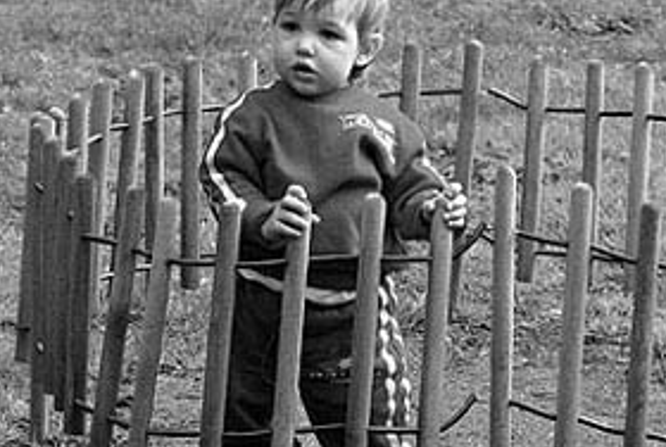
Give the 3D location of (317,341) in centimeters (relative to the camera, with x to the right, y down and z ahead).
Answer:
(-4, 29, 1078)

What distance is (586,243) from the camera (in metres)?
10.3

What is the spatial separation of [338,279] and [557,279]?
4.83 meters

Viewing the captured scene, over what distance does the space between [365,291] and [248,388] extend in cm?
85

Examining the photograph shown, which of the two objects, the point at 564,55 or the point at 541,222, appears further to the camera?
the point at 564,55

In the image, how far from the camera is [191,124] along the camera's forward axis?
45.6 ft

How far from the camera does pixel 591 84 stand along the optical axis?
1434 cm

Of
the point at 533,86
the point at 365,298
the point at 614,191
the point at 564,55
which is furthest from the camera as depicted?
the point at 564,55

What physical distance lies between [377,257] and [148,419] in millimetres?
766

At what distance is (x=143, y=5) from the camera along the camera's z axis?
72.2ft

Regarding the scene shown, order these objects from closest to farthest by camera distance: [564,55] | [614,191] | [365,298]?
[365,298], [614,191], [564,55]

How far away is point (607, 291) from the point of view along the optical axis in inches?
612

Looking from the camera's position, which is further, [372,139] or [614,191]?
[614,191]

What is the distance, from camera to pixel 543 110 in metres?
14.2

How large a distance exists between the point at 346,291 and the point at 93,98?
2.30m

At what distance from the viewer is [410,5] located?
22.1 m

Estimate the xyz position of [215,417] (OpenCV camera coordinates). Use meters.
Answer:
(-0.28, 0.46, 10.21)

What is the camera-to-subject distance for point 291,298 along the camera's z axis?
9.99 metres

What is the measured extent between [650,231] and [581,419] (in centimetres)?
93

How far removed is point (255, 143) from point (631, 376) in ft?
3.57

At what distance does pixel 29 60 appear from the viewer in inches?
800

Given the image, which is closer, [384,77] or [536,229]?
[536,229]

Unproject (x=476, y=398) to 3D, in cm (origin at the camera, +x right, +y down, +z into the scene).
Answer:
(42, 51, 1255)
